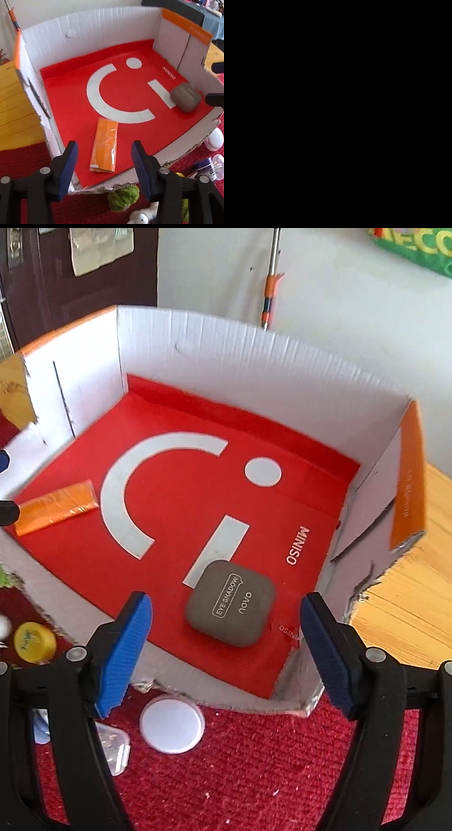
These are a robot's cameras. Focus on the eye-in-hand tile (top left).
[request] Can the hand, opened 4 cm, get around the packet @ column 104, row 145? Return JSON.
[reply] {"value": true}
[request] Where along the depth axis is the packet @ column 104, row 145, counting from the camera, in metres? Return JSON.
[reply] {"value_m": 0.160}
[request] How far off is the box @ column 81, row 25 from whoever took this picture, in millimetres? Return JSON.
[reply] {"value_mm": 197}
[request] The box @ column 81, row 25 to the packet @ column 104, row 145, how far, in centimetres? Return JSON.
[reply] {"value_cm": 18.5}
